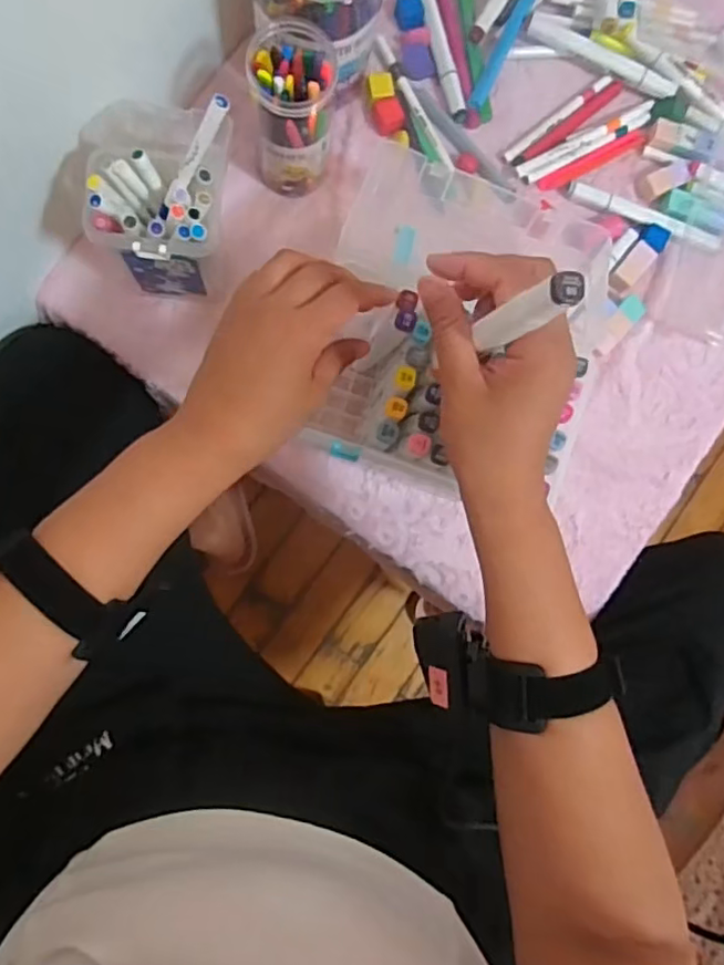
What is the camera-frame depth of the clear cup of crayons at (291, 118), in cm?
50.1
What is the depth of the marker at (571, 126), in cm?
58.9
